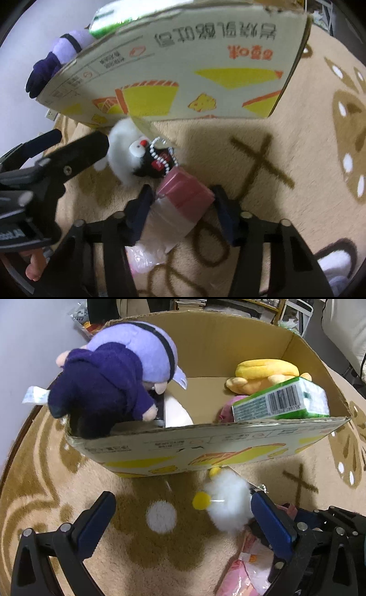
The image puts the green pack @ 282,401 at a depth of 0.088 m.
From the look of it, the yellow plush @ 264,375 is 0.151 m from the camera.
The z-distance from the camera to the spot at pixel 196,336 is 0.157 m.
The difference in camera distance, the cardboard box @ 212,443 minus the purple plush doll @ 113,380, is 0.034 m.
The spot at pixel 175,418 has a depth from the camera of 0.136 m.
